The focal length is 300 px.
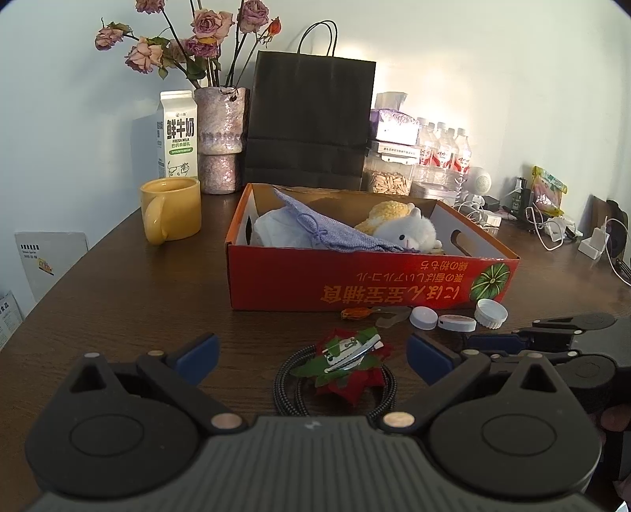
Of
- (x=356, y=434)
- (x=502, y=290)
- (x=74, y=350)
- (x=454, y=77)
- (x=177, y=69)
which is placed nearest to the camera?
(x=356, y=434)

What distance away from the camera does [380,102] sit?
615 millimetres

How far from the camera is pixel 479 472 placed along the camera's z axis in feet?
0.124

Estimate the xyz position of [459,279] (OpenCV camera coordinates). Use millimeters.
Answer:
(156, 18, 288)

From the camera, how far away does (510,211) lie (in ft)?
2.519

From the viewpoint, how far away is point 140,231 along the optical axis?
423mm

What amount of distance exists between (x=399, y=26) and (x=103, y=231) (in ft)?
3.348

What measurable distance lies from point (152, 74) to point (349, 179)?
22.65 inches

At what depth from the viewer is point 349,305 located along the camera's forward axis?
28.8 centimetres

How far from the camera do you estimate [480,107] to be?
0.653 meters

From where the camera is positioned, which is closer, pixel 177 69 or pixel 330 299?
pixel 330 299

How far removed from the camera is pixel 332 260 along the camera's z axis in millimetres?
257

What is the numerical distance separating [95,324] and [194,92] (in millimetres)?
512

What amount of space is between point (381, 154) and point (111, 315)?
0.562 metres

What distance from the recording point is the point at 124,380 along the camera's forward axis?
7.5 centimetres

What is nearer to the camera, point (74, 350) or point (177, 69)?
point (74, 350)

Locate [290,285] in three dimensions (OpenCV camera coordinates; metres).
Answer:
(-0.021, 0.020, 0.267)

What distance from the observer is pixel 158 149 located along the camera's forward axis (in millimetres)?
521

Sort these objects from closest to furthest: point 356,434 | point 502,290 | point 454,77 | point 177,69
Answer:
point 356,434
point 502,290
point 177,69
point 454,77

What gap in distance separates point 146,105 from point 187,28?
0.227 meters

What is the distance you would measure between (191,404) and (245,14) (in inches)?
23.07

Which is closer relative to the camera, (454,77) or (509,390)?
(509,390)

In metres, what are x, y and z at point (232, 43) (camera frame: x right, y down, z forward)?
(-0.192, -0.520, 0.533)
